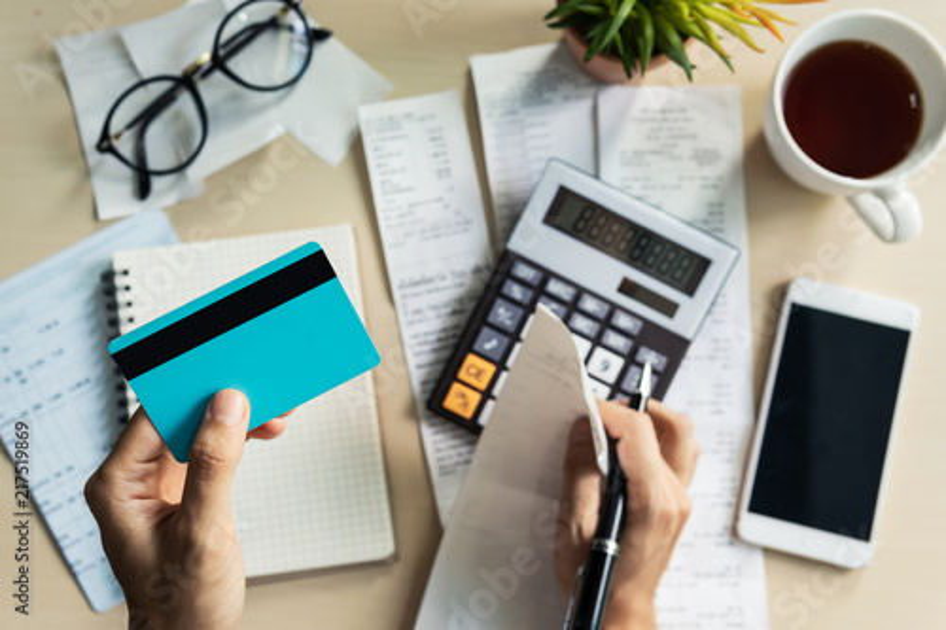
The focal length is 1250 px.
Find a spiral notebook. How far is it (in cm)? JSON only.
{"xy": [322, 434], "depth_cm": 62.1}
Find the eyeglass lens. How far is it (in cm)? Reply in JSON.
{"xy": [157, 125], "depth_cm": 63.3}
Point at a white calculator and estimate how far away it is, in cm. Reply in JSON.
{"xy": [591, 290], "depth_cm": 61.9}
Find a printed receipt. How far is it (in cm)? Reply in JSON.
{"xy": [430, 250], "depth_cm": 63.2}
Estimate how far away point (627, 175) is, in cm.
63.4
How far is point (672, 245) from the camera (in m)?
0.61
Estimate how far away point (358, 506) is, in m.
0.62
